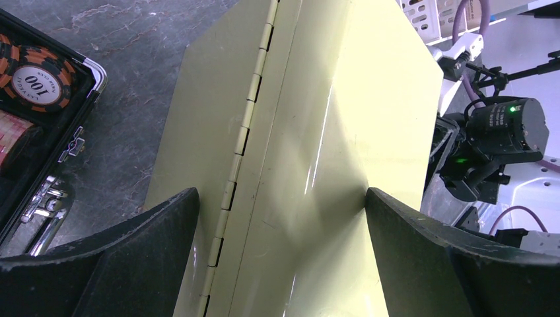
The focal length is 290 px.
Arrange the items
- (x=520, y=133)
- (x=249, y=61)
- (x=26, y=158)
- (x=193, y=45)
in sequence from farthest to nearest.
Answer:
(x=520, y=133)
(x=193, y=45)
(x=26, y=158)
(x=249, y=61)

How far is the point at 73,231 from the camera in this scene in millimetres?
234

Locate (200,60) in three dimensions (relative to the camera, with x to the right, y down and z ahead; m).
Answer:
(-0.063, -0.075, 0.215)

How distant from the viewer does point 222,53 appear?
173 millimetres

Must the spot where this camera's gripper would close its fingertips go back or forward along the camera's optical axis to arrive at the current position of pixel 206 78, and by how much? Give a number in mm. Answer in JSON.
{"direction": "forward", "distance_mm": 41}

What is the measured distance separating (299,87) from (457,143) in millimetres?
311

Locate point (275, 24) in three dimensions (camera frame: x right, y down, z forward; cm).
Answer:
(-0.4, -6.1, 13.0)

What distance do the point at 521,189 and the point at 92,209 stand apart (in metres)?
0.47

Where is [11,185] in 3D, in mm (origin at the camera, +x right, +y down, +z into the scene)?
(-183, 17, 189)

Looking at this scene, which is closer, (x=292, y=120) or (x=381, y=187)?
(x=292, y=120)

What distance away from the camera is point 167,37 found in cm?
26.7

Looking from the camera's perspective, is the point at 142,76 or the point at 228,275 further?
the point at 142,76

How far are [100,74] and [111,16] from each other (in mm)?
70

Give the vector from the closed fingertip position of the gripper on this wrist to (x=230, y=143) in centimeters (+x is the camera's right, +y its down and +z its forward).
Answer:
(-2.3, -2.6, -1.8)

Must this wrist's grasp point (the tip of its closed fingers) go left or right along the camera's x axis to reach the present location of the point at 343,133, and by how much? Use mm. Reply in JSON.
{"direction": "right", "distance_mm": 28}

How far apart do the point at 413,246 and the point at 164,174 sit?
0.627 feet

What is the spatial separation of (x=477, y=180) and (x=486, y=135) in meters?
0.07

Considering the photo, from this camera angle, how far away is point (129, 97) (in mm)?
252

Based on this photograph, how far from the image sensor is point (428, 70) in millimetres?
186

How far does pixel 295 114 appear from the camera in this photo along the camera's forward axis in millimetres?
115

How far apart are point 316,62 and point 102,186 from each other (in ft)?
0.73

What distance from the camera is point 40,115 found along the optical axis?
203 mm

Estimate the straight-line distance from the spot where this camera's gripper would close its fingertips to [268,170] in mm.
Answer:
38

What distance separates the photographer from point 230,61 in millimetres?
159

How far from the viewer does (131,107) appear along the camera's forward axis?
254 millimetres

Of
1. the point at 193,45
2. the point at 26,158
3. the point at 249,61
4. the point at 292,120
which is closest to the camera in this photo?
the point at 292,120

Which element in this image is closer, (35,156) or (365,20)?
(365,20)
